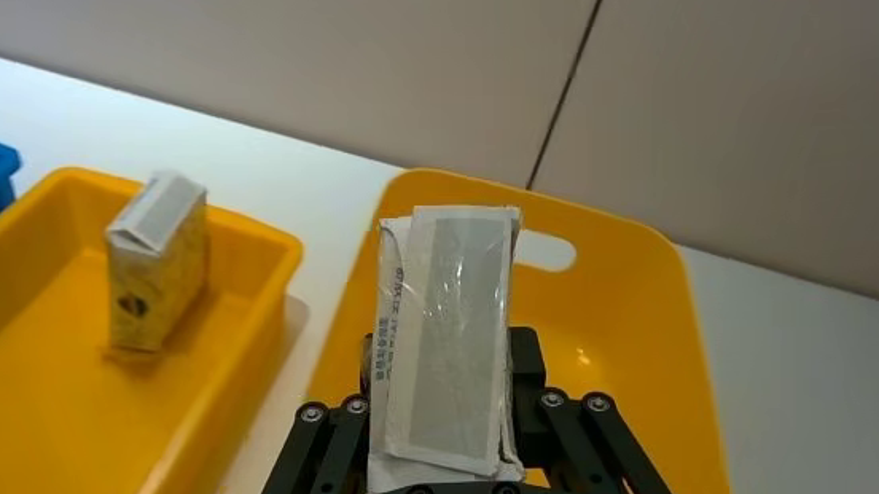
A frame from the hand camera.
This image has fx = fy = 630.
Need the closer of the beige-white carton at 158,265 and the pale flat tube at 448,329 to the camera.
Going with the pale flat tube.
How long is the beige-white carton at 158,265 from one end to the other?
Looks like 0.115 m.
